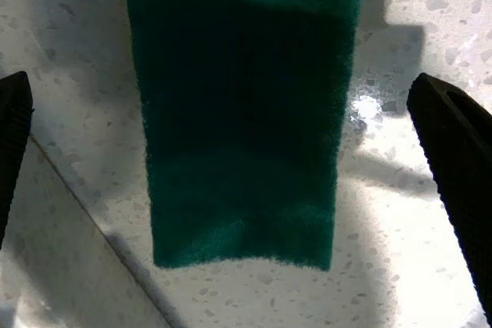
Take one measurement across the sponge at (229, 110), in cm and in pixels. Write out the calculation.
Real size ≈ 5.7 cm
Edges: (142, 109), (344, 112)
Apparent size = √((344 − 142)² + (112 − 109)²) = 202 px
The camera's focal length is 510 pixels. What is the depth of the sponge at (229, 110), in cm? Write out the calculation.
Depth = focal length × real size ÷ apparent size = 510 × 5.7 ÷ 202 = 14.4 cm
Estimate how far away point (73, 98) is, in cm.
15.8
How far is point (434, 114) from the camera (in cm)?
12.2
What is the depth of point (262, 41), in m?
0.136
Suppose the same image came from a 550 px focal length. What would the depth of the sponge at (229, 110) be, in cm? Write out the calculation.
Depth = focal length × real size ÷ apparent size = 550 × 5.7 ÷ 202 = 15.5 cm
